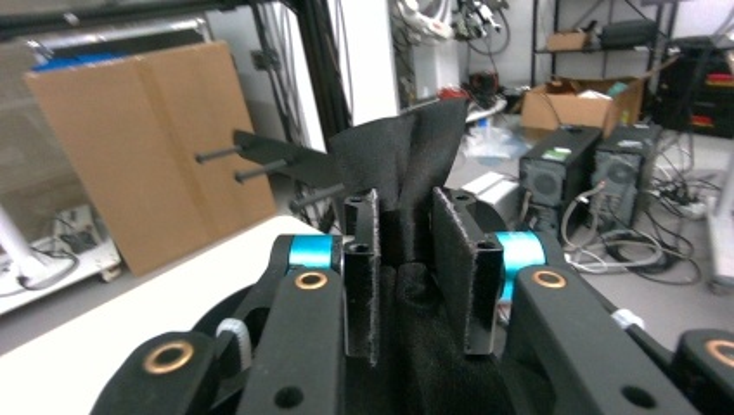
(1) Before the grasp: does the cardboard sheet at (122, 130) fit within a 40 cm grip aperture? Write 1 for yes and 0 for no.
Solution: 0
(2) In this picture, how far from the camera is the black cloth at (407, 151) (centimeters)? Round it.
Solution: 11 cm, roughly.
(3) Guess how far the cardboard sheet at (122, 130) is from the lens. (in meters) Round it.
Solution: The depth is 1.48 m.
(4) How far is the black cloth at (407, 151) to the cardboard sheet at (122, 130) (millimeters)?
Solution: Best guess: 1714 mm.
